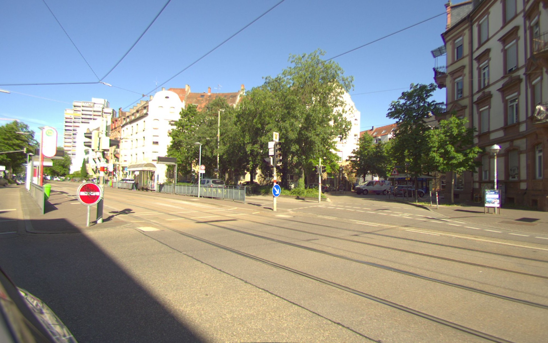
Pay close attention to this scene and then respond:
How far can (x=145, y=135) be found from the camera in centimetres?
6247

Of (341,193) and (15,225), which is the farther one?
(341,193)

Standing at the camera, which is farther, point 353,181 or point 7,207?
point 353,181

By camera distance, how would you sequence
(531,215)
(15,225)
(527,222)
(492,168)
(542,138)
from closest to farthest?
(15,225)
(527,222)
(531,215)
(542,138)
(492,168)

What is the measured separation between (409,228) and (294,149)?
14807mm

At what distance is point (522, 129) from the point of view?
61.2ft

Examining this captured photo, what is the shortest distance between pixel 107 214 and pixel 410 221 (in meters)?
13.2

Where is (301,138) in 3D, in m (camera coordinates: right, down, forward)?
(2.60, -2.55, 23.38)

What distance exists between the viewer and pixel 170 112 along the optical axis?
2447 inches

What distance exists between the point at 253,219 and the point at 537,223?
1192 cm

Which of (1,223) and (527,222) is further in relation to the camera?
(527,222)

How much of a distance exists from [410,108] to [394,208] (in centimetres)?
1335

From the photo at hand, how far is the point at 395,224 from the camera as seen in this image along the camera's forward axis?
10812 mm

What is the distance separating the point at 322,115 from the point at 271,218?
1413 cm

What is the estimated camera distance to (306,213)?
1418 cm

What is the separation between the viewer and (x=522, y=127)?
18702 mm

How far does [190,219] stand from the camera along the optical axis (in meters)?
11.4

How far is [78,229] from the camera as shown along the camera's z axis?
8273 mm

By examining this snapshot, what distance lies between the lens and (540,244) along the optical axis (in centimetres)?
753

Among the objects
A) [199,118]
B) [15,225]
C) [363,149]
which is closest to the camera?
[15,225]

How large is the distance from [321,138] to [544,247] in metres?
17.6

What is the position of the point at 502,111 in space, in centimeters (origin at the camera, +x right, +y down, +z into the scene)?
(1691, -417, 2068)

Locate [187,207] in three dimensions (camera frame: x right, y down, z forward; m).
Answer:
(-4.94, 2.15, 17.22)
